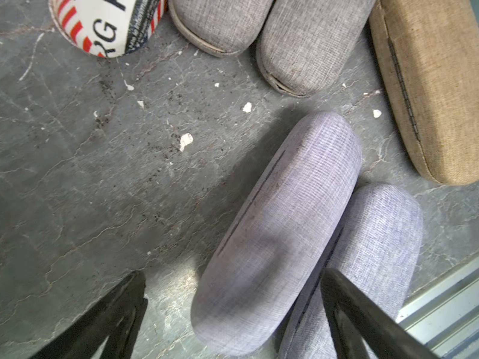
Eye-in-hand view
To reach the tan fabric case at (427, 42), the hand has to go right.
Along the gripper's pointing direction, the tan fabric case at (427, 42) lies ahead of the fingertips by 9.7 cm.
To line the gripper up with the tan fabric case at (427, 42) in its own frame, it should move 13.2 cm to the right and 10.0 cm up.
